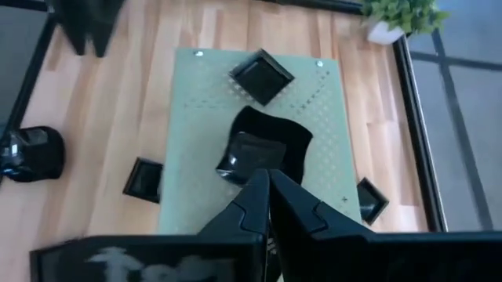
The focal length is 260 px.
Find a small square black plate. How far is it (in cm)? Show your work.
Pixel: (260, 75)
Edge pixels: (246, 60), (277, 92)
Apparent size = √((277 - 246)² + (92 - 60)²) = 45 px
Actual size ≈ 5.9 cm
Depth = focal length · actual size / apparent size = 260 · 5.9 / 45 = 34.1 cm
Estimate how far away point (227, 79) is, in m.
0.334
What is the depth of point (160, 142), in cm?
44.5
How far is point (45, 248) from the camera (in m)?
0.363
